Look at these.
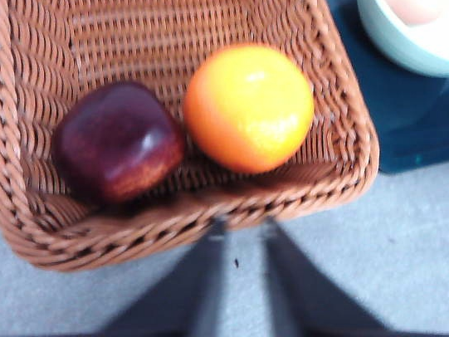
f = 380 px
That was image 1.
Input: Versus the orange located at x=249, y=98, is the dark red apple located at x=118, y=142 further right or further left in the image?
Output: left
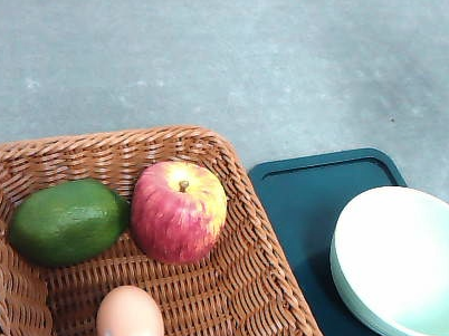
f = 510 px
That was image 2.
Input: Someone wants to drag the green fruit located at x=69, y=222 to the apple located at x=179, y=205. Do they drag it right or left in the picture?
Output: right
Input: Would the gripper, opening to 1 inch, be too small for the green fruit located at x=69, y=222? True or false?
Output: True
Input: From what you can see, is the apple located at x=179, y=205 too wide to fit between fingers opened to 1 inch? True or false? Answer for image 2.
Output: True
